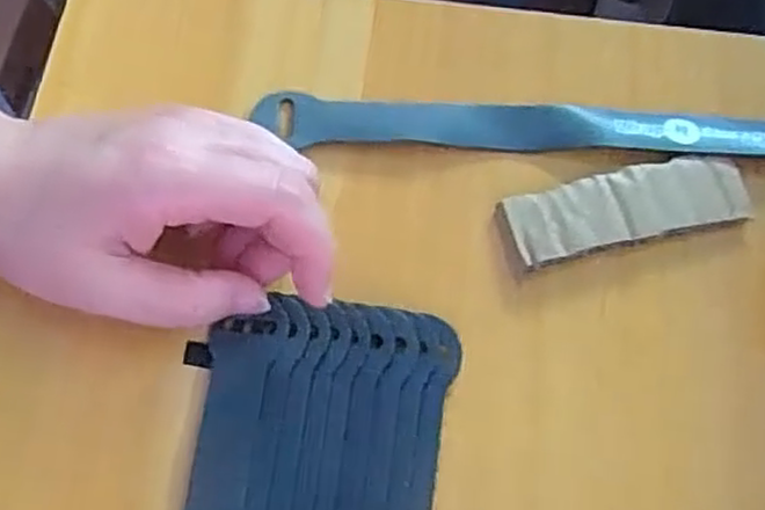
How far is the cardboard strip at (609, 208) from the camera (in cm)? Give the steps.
Endpoints: (504, 237), (744, 180)
True span ≈ 8.8 cm
Span in the image = √((744 − 504)² + (237 − 180)²) = 247 px
Focal length ≈ 830 px
Distance from the camera = focal length × true span ÷ span in the image = 830 × 8.8 ÷ 247 = 29.6 cm
